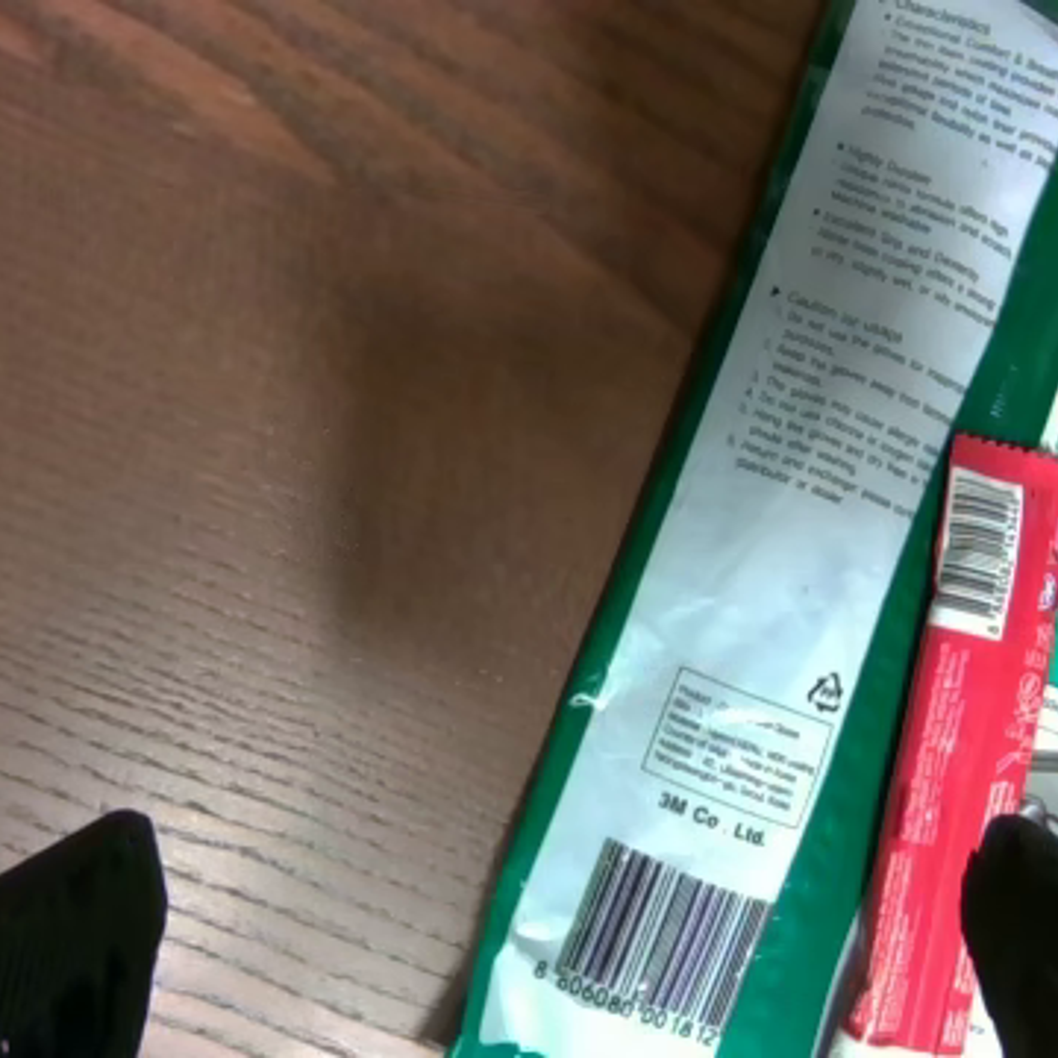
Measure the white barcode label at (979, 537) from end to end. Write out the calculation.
Real span: about 3.1 cm
Edges: (966, 629), (988, 478)
Span in pixels = sqrt((988 - 966)^2 + (629 - 478)^2) = 153 px
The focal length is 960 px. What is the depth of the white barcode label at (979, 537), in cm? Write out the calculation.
Distance from the camera = focal length * real span / span in pixels = 960 * 3.1 / 153 = 19.5 cm
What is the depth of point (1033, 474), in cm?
19.7
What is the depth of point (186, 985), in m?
0.191
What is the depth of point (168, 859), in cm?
19.1
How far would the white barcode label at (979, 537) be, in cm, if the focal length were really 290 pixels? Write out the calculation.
Distance from the camera = focal length * real span / span in pixels = 290 * 3.1 / 153 = 5.9 cm
